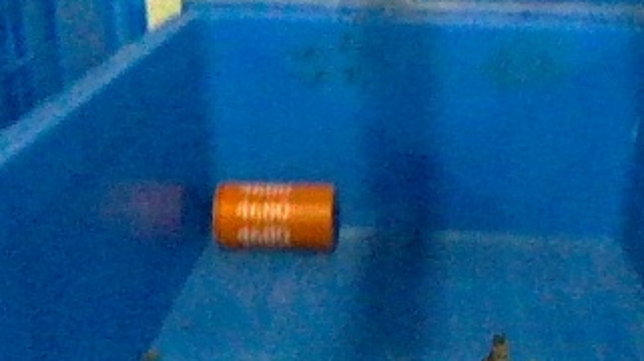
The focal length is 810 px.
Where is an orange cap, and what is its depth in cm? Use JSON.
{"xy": [255, 213], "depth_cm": 53.7}
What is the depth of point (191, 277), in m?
0.51
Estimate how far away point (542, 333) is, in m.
0.47
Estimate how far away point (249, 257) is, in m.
0.54
